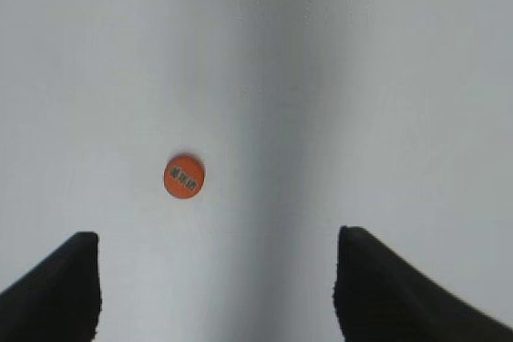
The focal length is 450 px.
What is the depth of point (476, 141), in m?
0.327
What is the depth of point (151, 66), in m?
0.316
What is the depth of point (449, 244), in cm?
33.9
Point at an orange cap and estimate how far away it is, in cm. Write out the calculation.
Location: (183, 171)
Edges: (184, 154), (184, 198)
Size in pixels = 198 - 154 = 44 px
Physical size ≈ 3.2 cm
Depth = focal length × physical size / size in pixels = 450 × 3.2 / 44 = 32.7 cm
